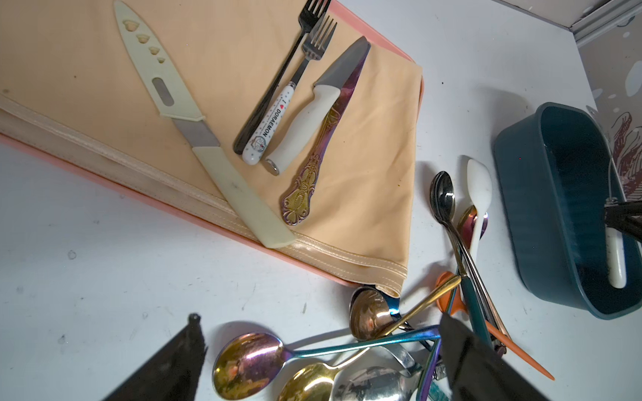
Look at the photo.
3D distance between point (222, 189) and point (106, 128) ... 91 mm
point (343, 49) observed depth ... 279 mm
depth reading for point (222, 189) ... 199 mm
point (48, 287) observed depth ... 164 mm
point (106, 128) depth estimate ... 184 mm
